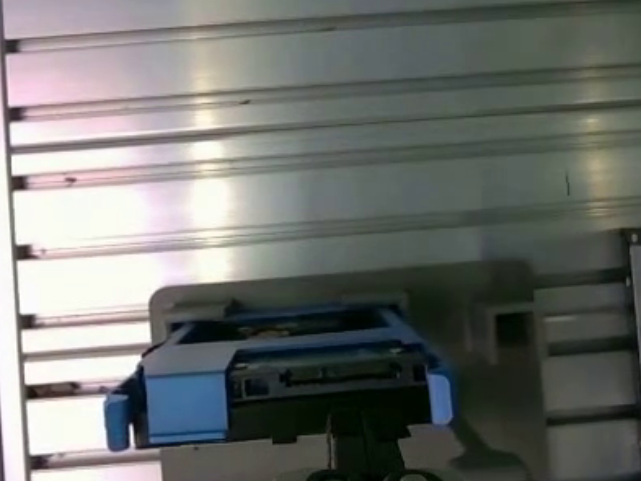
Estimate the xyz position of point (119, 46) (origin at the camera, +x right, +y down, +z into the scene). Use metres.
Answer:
(-0.117, -0.113, 0.370)

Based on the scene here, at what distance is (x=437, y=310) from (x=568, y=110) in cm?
14.2

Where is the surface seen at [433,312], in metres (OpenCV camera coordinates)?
(0.064, 0.040, 0.373)

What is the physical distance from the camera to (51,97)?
0.370m

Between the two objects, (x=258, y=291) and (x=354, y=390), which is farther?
(x=258, y=291)

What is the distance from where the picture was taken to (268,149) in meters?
0.374

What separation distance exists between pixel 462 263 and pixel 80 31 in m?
0.259

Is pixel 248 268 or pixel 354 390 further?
pixel 248 268

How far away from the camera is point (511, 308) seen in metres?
0.334

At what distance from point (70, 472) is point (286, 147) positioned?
22.2cm

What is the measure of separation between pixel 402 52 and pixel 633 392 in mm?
240

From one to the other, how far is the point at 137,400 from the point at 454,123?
24.2 cm

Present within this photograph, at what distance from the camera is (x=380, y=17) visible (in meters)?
0.373

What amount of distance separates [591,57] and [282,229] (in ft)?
0.686

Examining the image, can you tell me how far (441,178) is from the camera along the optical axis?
37.7 centimetres

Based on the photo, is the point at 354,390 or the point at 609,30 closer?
the point at 354,390

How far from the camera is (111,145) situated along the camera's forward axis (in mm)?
372

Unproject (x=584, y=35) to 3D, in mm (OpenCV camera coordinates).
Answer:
(157, -122, 376)

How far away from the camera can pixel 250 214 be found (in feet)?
1.230

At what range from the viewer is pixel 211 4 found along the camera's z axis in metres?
0.370

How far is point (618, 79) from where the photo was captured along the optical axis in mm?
377
